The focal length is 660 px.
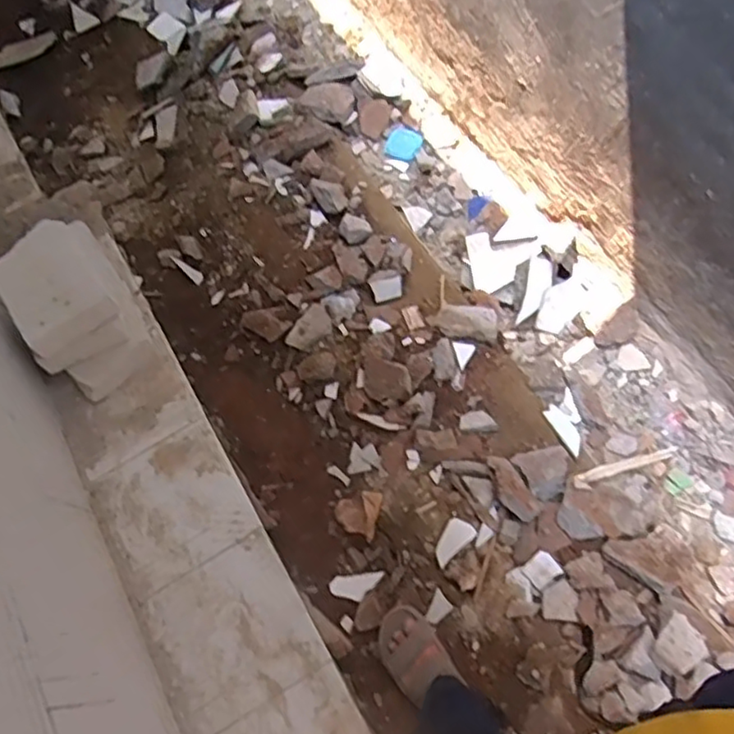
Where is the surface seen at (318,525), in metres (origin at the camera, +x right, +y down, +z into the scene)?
(-0.108, 0.348, 1.445)

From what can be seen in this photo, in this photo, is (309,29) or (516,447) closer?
(516,447)

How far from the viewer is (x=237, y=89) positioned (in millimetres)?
1876

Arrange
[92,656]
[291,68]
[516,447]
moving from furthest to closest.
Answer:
[291,68] > [516,447] > [92,656]

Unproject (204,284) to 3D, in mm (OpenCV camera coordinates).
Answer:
(-420, -214, 1702)

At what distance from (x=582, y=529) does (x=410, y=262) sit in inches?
28.72

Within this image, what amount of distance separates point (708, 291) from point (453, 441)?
0.587 m

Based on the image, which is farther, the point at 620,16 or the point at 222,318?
the point at 222,318

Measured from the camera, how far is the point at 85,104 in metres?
1.976

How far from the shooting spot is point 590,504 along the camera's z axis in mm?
1350

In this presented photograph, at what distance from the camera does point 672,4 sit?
3.248 ft

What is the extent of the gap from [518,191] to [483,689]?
1158mm

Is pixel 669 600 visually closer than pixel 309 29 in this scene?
Yes

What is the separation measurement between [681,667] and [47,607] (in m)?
1.101

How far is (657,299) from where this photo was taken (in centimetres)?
141.7

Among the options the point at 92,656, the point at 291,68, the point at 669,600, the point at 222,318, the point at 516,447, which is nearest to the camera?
the point at 92,656

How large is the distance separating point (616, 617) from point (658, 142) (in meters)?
0.886

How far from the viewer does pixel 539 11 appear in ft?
4.126

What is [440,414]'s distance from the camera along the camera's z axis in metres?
1.483

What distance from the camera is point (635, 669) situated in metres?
1.223

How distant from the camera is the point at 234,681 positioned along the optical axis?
1249 millimetres

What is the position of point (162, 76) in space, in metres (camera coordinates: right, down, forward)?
(-0.598, -0.847, 1.915)

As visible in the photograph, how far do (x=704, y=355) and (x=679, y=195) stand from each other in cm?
36.5
